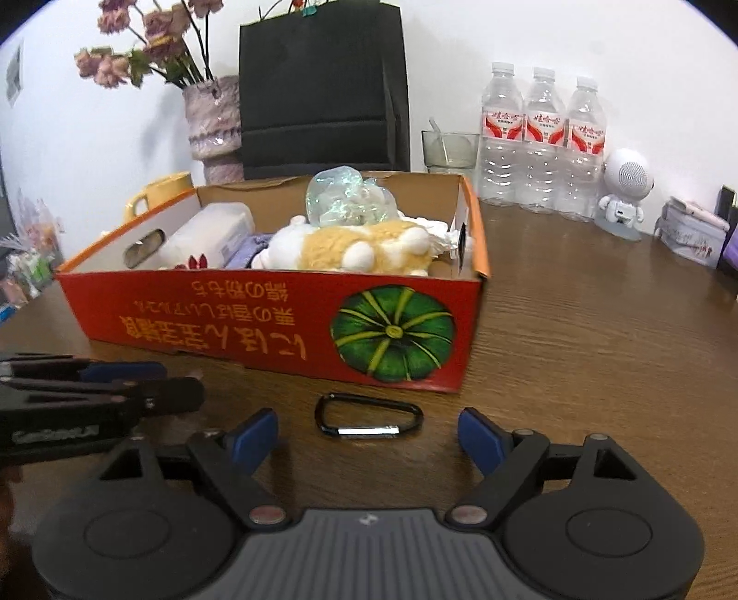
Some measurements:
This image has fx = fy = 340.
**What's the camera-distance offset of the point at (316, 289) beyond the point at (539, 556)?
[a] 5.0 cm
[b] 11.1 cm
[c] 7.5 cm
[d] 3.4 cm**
[b]

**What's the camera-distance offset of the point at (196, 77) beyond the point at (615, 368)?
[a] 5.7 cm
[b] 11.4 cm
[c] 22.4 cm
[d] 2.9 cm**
[c]

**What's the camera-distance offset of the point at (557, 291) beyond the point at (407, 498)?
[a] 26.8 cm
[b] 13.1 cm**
[b]

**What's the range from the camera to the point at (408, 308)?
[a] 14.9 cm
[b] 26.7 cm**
[a]

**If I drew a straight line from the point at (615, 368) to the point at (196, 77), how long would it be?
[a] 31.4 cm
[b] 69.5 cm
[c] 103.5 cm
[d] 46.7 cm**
[b]

